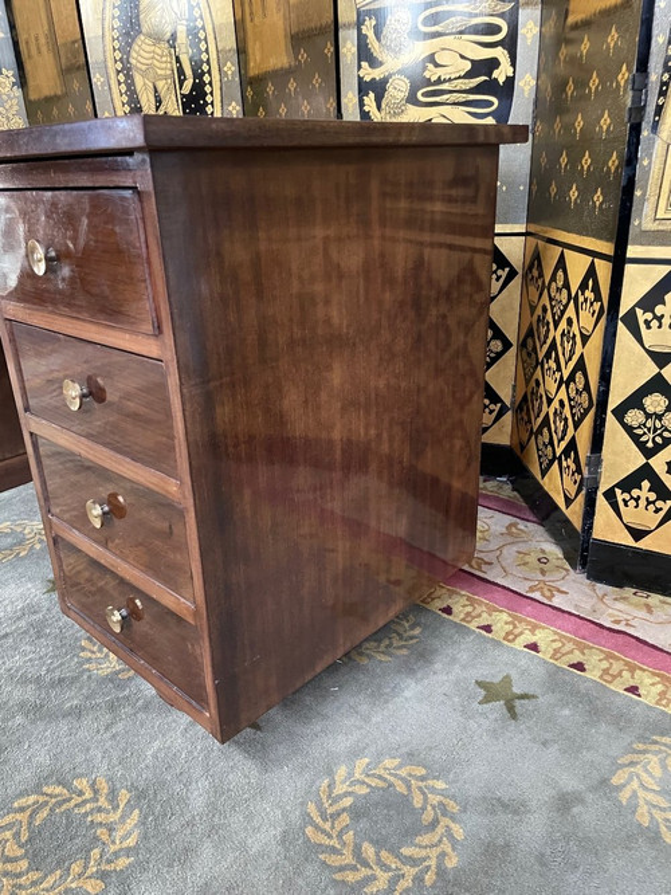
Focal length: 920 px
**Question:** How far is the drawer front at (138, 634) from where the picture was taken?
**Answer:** 1.21m

